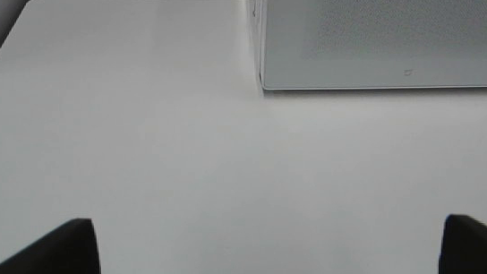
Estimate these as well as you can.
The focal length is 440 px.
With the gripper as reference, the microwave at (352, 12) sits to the right.
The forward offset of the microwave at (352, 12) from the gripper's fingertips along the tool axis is 13.6 in.
